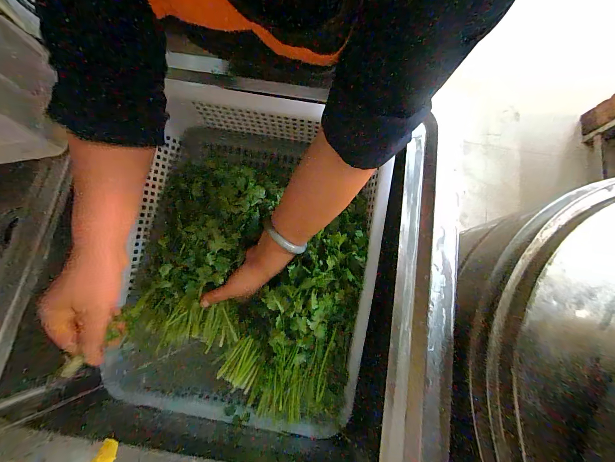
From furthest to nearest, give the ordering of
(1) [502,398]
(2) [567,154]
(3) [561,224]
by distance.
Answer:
(2) [567,154] > (3) [561,224] > (1) [502,398]

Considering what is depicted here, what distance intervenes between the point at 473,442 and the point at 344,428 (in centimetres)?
16.2

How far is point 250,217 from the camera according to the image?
0.438m

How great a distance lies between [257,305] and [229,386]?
12.3 centimetres

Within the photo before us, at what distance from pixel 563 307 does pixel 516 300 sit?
4.2 centimetres

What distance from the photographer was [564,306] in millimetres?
293

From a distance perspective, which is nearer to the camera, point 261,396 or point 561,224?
point 561,224

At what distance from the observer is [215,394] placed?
0.408 meters

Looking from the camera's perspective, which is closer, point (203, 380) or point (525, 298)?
point (525, 298)

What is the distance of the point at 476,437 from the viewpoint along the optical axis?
0.980 ft

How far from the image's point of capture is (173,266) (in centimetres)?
40.9

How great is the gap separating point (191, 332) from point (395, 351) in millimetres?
293

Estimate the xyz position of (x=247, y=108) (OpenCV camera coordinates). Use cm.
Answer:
(-8.9, -18.1, 41.0)

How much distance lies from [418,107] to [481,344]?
0.266 meters

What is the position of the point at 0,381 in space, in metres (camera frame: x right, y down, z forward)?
(-0.360, 0.176, 0.325)

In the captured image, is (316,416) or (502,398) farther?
(316,416)

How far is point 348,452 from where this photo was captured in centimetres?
37.2

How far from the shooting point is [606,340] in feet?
0.894

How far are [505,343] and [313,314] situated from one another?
222mm

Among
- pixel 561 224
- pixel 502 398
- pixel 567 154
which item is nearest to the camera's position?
pixel 502 398

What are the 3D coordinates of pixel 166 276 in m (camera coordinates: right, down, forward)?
(-0.202, 0.064, 0.398)

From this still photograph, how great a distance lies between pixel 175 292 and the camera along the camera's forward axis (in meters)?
0.406

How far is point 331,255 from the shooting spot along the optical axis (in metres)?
0.402
